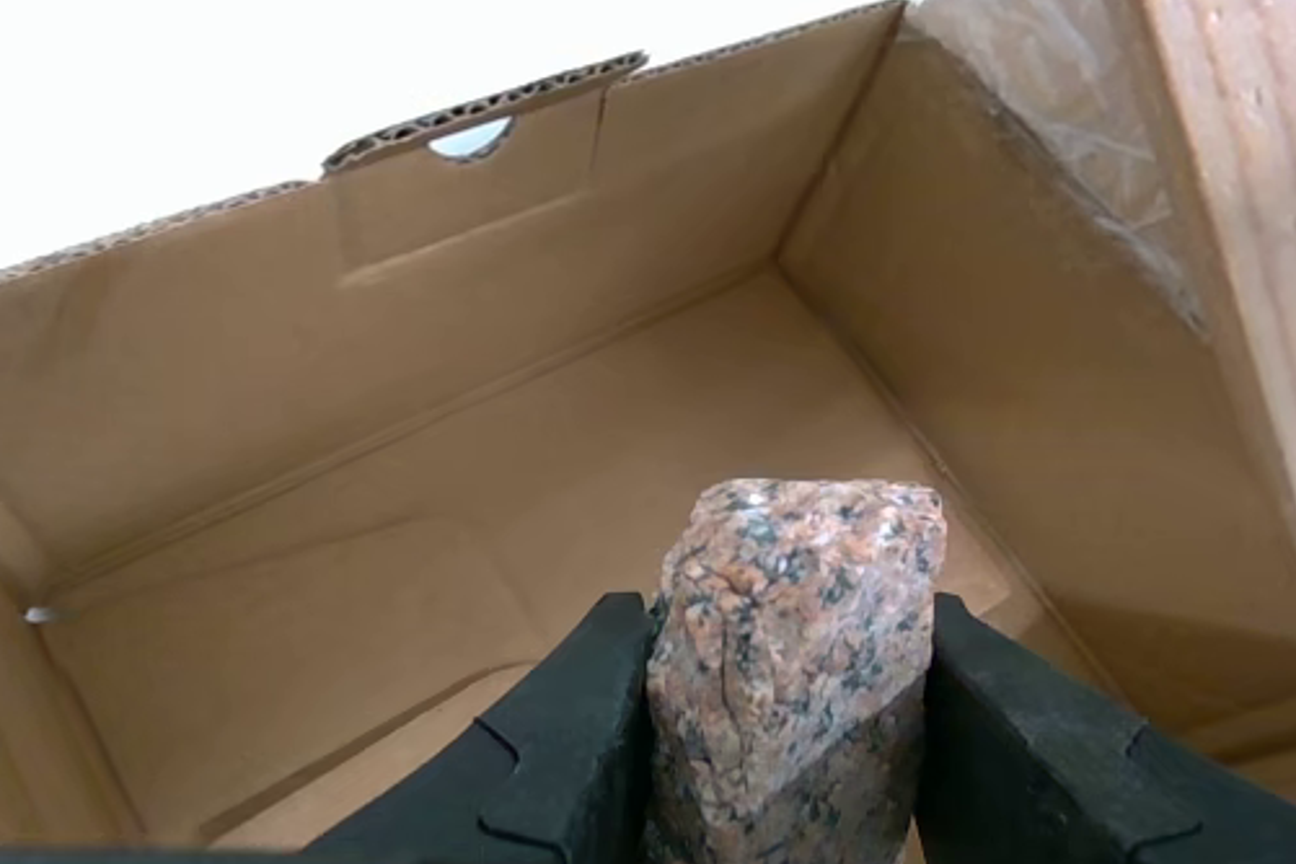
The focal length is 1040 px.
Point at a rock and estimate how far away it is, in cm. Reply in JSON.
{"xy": [790, 658], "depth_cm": 8.4}
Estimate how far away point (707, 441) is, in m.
0.291
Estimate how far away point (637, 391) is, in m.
0.293
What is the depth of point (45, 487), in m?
0.219
